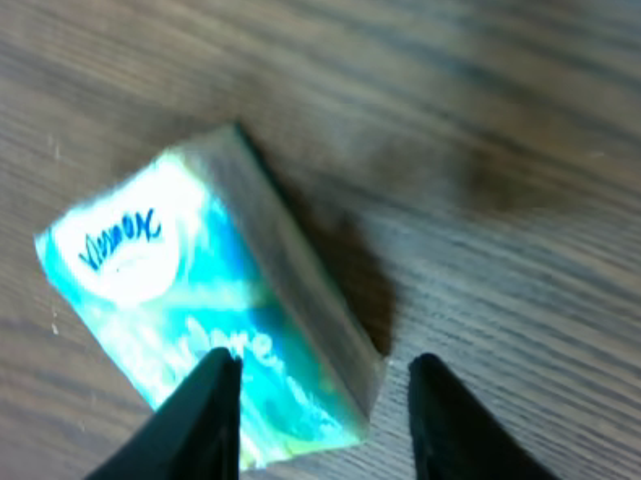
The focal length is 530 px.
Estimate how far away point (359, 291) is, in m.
0.131
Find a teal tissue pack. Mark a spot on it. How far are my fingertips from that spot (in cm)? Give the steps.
Where the fingertips would meet: pixel (338, 379), depth ≈ 9.5 cm
Teal tissue pack: pixel (184, 268), depth ≈ 11.1 cm
Forward = object depth - fingertip depth = 11.1 - 9.5 = 1.6 cm
Right of the fingertips ≈ -3.2 cm
Down from the fingertips ≈ -1.8 cm
Distance = √(forward² + right² + down²) = √(1.6² + (-3.2)² + (-1.8)²) = 4.0 cm
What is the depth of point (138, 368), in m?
0.125
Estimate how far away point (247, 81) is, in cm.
12.0
